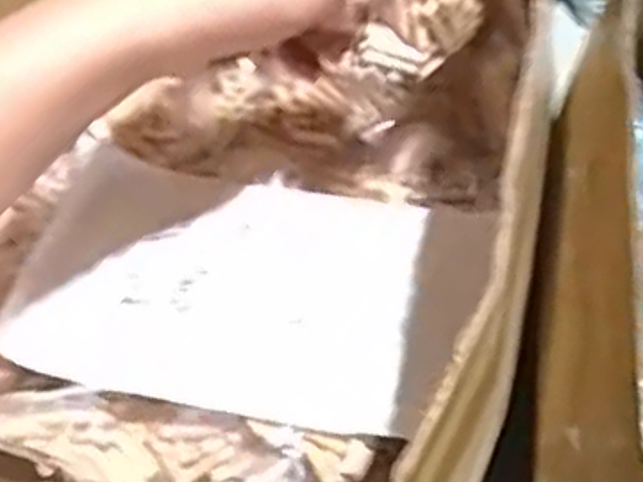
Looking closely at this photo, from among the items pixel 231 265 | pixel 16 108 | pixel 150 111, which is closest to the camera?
pixel 16 108

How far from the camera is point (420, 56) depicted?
0.483 metres

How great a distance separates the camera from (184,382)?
0.493 m

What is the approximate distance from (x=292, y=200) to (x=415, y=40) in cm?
11.1

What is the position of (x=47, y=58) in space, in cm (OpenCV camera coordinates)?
(-9.4, -6.3, 36.5)

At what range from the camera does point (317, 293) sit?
496 millimetres

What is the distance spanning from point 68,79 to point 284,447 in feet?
0.603

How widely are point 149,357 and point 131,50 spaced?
173mm

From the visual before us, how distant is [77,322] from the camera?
1.669 ft

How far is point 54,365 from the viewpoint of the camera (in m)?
0.501

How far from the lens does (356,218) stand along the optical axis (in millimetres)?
523

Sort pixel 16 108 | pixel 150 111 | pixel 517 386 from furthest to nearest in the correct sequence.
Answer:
pixel 150 111 > pixel 517 386 > pixel 16 108

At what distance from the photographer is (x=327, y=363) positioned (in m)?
0.475

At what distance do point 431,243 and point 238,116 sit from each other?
0.555 ft

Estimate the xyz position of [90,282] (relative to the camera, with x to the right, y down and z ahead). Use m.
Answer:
(-0.112, 0.020, 0.520)

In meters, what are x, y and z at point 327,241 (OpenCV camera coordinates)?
(0.003, 0.000, 0.515)

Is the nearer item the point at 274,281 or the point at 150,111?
the point at 274,281

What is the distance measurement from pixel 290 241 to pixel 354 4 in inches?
4.83

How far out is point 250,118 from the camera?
1.990 feet

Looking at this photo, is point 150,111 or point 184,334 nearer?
point 184,334

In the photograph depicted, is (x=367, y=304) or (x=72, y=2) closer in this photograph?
(x=72, y=2)

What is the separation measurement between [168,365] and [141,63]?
6.56 inches

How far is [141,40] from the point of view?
1.253 ft
